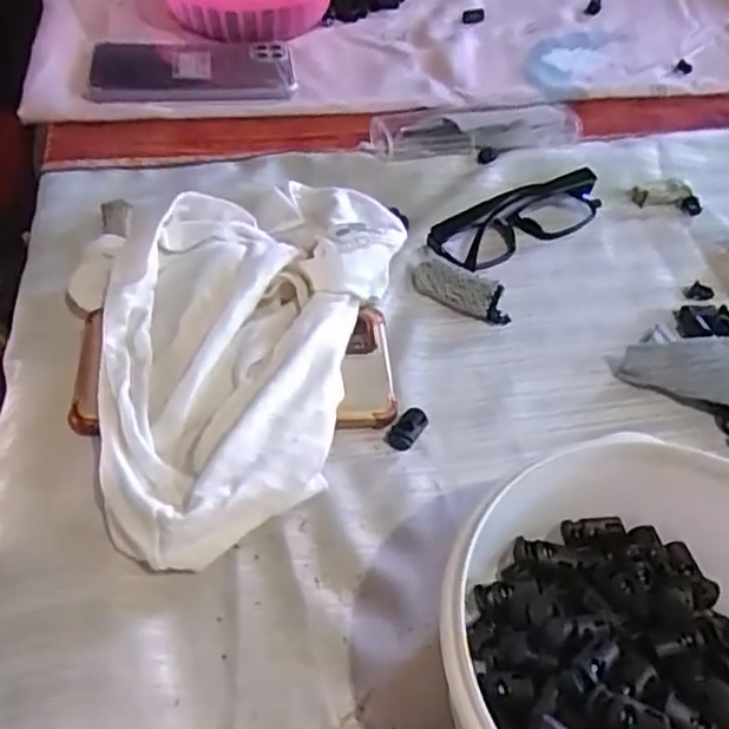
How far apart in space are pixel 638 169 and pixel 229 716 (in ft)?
1.535

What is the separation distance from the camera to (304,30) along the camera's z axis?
752mm

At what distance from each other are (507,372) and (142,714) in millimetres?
256

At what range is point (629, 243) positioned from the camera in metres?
0.517

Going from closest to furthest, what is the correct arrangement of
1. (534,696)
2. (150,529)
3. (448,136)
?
1. (534,696)
2. (150,529)
3. (448,136)

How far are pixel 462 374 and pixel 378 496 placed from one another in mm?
96

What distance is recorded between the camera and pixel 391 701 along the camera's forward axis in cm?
30.2

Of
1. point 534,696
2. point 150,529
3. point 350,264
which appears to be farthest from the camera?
point 350,264

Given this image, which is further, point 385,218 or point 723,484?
point 385,218

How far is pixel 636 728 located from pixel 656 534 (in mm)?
100

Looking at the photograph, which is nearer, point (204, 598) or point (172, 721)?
point (172, 721)

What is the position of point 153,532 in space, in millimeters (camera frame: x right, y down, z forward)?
(-92, 73, 321)

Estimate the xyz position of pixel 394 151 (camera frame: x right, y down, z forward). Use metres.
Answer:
(0.023, -0.160, 0.555)

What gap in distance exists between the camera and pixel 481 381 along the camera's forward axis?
0.423 metres

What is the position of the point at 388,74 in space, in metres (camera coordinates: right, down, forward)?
(0.024, -0.282, 0.720)

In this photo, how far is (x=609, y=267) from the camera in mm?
502

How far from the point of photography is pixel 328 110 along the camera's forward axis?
0.639 metres

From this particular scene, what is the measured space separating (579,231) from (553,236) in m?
0.019

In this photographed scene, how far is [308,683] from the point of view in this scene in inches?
12.20

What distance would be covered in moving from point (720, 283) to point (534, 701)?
327mm

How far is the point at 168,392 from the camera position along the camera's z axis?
0.366 metres

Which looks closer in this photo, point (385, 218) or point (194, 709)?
point (194, 709)

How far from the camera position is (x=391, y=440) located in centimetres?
38.9
